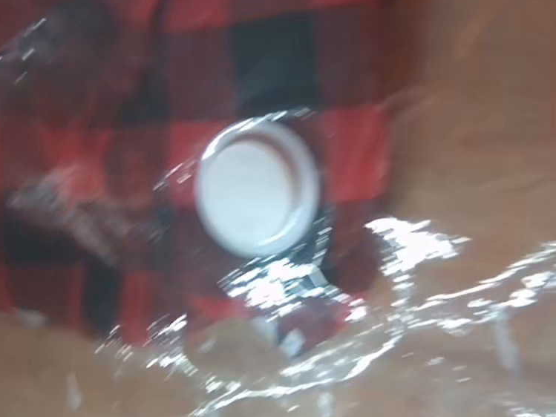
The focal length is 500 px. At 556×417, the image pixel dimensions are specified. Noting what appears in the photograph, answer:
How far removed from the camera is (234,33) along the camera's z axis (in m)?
0.20

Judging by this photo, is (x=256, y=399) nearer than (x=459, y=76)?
No

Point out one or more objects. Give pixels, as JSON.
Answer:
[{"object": "folded red-and-black checked shirt", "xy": [140, 56]}]

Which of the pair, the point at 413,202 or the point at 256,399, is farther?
the point at 256,399

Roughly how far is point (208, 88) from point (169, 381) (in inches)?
6.55

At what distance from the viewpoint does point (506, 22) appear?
0.669 feet

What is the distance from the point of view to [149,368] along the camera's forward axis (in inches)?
12.06

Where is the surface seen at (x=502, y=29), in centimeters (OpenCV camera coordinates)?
(9.9, -7.4, 20.5)

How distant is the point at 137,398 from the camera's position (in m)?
0.31

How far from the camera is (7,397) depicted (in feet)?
1.21

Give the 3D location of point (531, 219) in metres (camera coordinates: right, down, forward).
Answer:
(0.109, 0.004, 0.201)

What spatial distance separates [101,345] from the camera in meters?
0.32

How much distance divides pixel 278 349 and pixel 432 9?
17.4 centimetres

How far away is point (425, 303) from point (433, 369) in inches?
1.12

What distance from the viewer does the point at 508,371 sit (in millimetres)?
207

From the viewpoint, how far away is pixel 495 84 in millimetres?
207

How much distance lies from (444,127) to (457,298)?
0.07 meters
